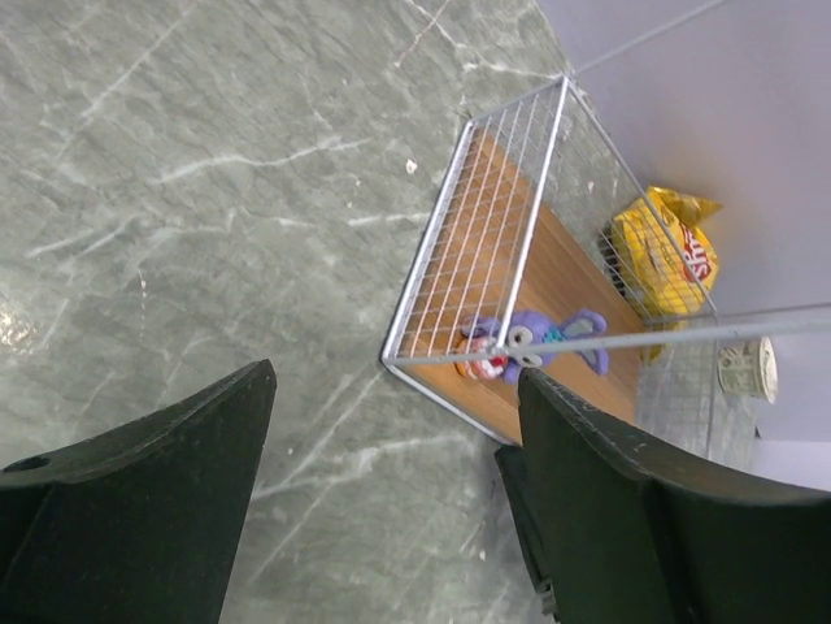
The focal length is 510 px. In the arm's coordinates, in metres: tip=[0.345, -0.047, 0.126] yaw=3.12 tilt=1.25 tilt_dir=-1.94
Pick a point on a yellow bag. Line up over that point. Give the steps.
Yellow bag: at (656, 276)
Going straight down, the gripper lands at: (219, 391)
Error right in the picture ≈ 0.403 m
Error up in the picture ≈ 0.134 m
Picture right, in the arm's axes = (cos(yaw), sin(yaw)) = (cos(3.12), sin(3.12)) = (-1.000, 0.022)
Picture up, in the arm's axes = (-sin(yaw), cos(yaw)) = (-0.022, -1.000)
Move = error right × picture right + error up × picture up = 0.403 × (-1.000, 0.022) + 0.134 × (-0.022, -1.000) = (-0.406, -0.125) m
Goal = tip + move = (0.345, -0.047) + (-0.406, -0.125) = (-0.061, -0.172) m
Distance to move = √((-0.406)² + (-0.125)²) = 0.425 m
Lined up before the move (within 0.02 m)? 0.425 ≥ 0.02, so no
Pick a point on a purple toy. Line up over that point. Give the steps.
Purple toy: at (533, 328)
Going straight down, the gripper lands at: (219, 391)
Error right in the picture ≈ 0.151 m
Error up in the picture ≈ 0.042 m
Picture right, in the arm's axes = (cos(yaw), sin(yaw)) = (cos(3.12), sin(3.12)) = (-1.000, 0.022)
Picture up, in the arm's axes = (-sin(yaw), cos(yaw)) = (-0.022, -1.000)
Move = error right × picture right + error up × picture up = 0.151 × (-1.000, 0.022) + 0.042 × (-0.022, -1.000) = (-0.152, -0.039) m
Goal = tip + move = (0.345, -0.047) + (-0.152, -0.039) = (0.193, -0.086) m
Distance to move = √((-0.152)² + (-0.039)²) = 0.157 m
Lined up before the move (within 0.02 m)? 0.157 ≥ 0.02, so no
